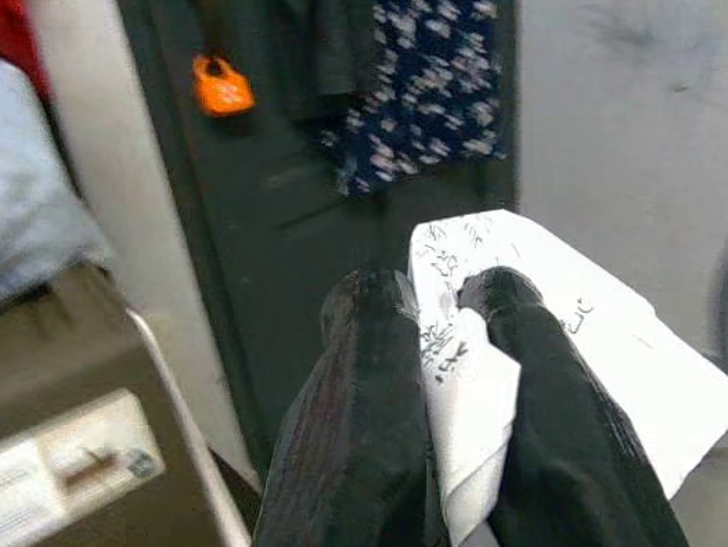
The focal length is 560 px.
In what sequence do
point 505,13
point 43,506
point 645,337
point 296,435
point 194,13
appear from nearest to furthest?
1. point 296,435
2. point 645,337
3. point 43,506
4. point 194,13
5. point 505,13

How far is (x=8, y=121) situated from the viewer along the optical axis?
0.417m

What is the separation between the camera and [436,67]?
100.4cm

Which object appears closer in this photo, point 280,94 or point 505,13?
point 280,94

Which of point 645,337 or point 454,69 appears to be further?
point 454,69

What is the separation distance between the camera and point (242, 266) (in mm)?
921

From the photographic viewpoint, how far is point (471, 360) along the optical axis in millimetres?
69

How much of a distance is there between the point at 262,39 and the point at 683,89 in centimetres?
75.4

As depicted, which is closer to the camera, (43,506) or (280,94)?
(43,506)

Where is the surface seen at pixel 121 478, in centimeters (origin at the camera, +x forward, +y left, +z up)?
(32.4, 13.6, -11.5)

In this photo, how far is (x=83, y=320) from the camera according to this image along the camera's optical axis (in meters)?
0.353

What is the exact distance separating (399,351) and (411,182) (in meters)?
1.069

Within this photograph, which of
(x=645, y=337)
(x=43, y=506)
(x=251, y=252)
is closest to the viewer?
(x=645, y=337)

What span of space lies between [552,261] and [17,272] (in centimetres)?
39.5

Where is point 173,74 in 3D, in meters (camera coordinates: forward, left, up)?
(0.770, 0.258, 0.271)

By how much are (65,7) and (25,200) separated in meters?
0.403

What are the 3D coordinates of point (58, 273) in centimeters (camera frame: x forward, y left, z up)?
(42.1, 22.3, 0.0)

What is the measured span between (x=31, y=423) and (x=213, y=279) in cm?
60.1

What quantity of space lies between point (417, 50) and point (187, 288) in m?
0.555

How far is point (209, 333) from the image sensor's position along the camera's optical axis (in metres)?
0.915

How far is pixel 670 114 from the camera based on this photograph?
1.025 metres

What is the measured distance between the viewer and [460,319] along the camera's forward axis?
0.263ft

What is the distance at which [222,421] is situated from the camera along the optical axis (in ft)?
3.259
